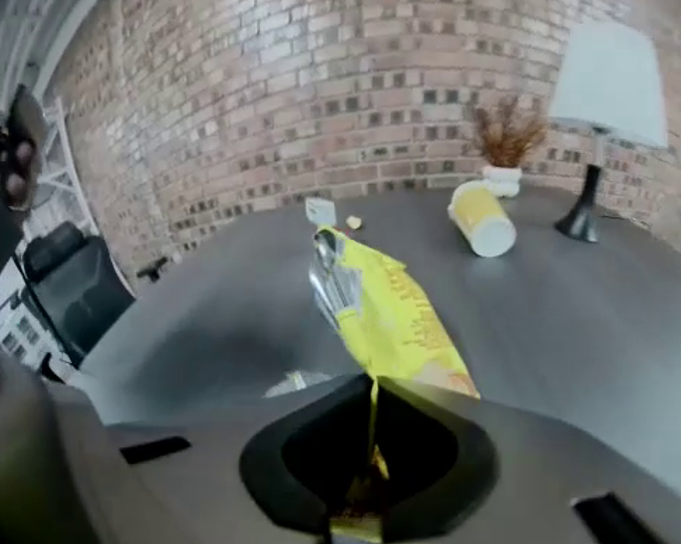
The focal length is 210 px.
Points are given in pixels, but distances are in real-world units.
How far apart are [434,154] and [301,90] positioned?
0.52 metres

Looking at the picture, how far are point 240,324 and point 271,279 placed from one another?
90mm

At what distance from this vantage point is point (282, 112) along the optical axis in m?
0.65

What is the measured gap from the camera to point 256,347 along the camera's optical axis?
0.21 metres

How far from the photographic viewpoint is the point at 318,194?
2.636 feet

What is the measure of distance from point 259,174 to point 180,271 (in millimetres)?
536

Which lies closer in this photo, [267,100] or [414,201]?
[414,201]

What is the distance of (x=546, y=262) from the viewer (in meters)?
0.22

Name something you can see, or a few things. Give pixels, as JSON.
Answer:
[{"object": "bag", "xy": [392, 310]}]

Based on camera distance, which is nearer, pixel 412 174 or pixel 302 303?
pixel 302 303

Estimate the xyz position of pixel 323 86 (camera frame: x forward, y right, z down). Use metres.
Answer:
(0.575, -0.075, -0.623)

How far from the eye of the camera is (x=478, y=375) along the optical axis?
0.14 meters

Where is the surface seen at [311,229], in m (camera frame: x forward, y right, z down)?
(0.469, -0.067, -0.096)

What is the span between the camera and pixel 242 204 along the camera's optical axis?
0.88 m

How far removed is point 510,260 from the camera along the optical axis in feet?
0.79

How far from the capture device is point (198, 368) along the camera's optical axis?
19.9 cm

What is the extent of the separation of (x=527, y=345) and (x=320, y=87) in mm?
852
